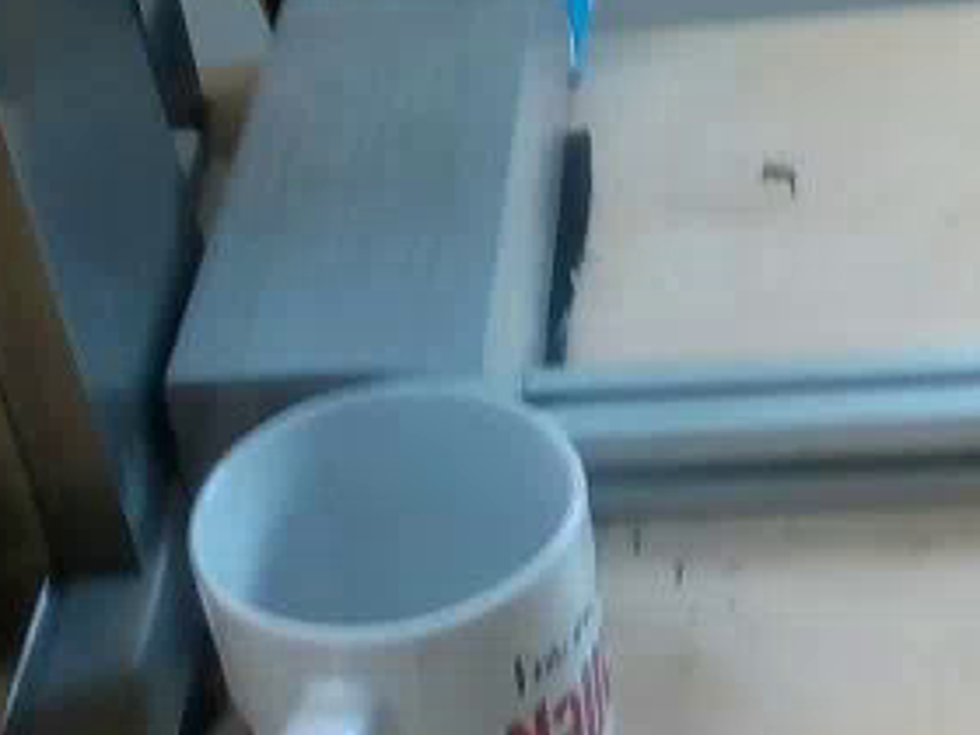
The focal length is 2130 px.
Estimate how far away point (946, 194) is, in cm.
65.3
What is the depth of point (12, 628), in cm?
47.9
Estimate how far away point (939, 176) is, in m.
0.66
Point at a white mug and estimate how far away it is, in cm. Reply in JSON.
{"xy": [393, 537], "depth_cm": 47.2}
